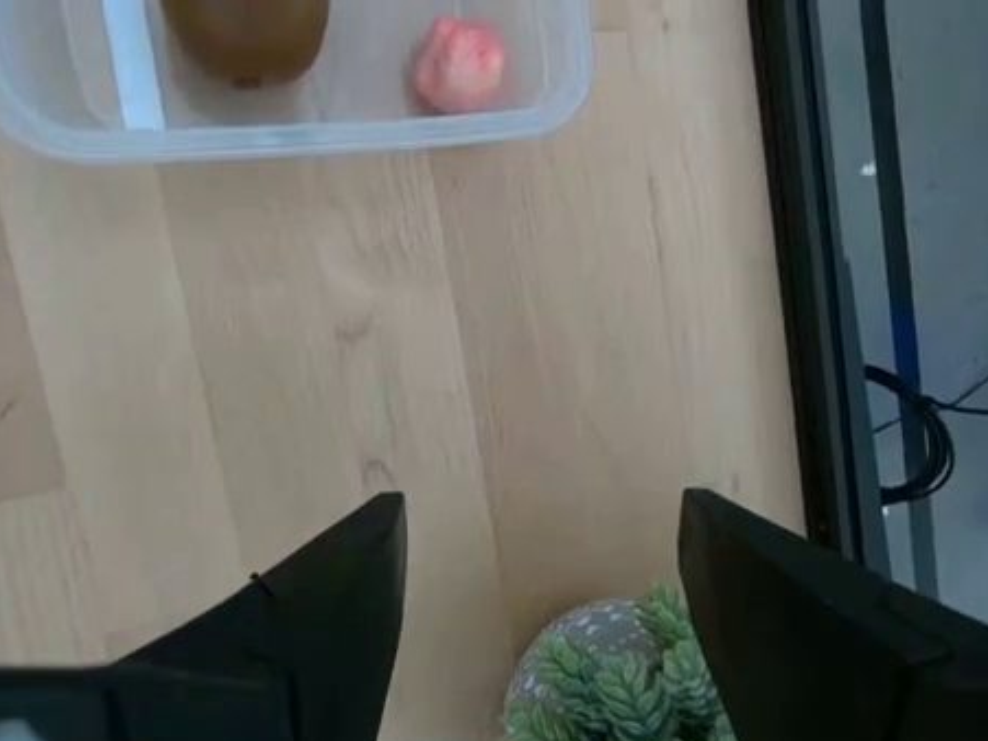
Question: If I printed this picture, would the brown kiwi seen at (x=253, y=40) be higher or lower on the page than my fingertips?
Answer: higher

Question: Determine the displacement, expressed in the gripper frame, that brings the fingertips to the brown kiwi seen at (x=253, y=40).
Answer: left 7 centimeters, up 8 centimeters, forward 13 centimeters

